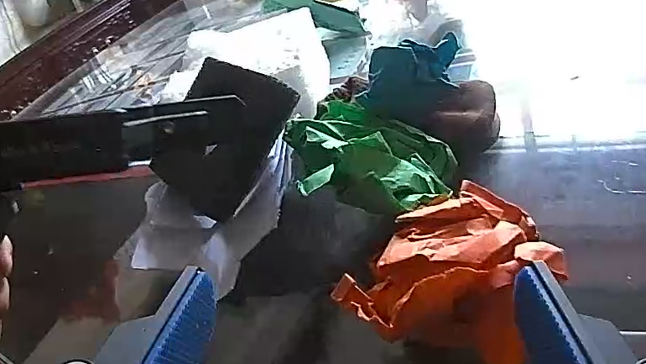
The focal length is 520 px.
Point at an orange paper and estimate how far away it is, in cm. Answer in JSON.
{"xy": [454, 255], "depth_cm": 12.4}
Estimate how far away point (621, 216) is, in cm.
16.7
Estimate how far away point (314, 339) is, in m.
0.17
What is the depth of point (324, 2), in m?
0.41
